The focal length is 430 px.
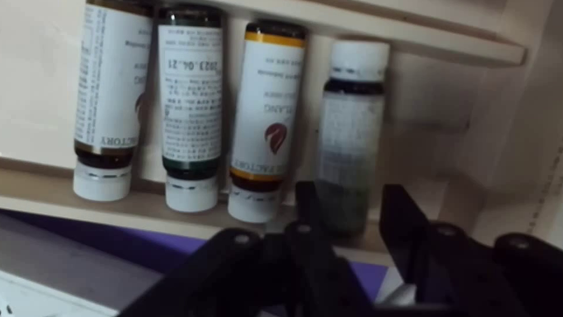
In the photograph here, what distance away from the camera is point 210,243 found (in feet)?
0.383

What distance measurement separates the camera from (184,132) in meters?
0.163

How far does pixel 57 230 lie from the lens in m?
0.191

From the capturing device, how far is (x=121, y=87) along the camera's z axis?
0.157 m

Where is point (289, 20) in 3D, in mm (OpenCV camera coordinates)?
(3, -51, 159)

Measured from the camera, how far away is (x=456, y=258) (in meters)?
0.106

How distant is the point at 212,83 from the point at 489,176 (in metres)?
0.117

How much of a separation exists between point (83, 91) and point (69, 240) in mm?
74

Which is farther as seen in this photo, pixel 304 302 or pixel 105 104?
pixel 105 104

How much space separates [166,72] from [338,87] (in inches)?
2.53

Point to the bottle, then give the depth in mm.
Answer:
(351,120), 162 mm

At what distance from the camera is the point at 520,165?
17.4cm

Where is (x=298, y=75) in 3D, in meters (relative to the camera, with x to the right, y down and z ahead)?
(0.006, -0.032, 0.166)

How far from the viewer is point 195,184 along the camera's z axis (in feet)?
0.562

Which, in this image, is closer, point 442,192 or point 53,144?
point 53,144

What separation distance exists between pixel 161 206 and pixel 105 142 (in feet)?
0.117

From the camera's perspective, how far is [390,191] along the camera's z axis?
0.161 meters

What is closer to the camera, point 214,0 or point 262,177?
point 214,0
